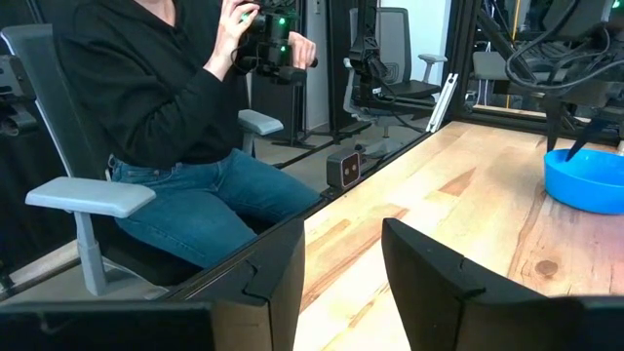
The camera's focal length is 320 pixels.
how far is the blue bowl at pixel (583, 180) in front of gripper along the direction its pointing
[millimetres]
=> 262
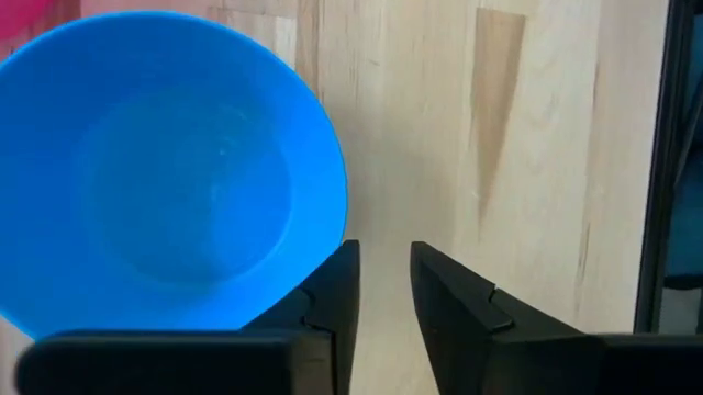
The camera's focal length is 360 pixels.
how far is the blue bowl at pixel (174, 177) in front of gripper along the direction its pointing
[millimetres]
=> 56
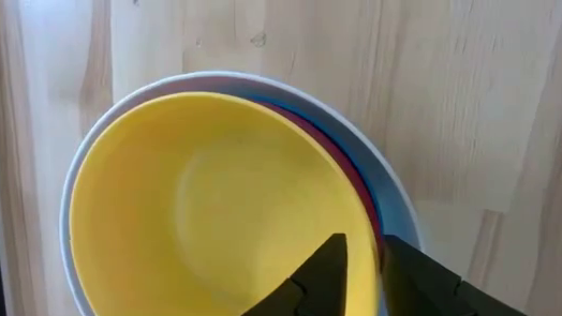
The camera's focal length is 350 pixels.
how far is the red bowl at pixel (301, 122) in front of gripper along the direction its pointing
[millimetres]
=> 24
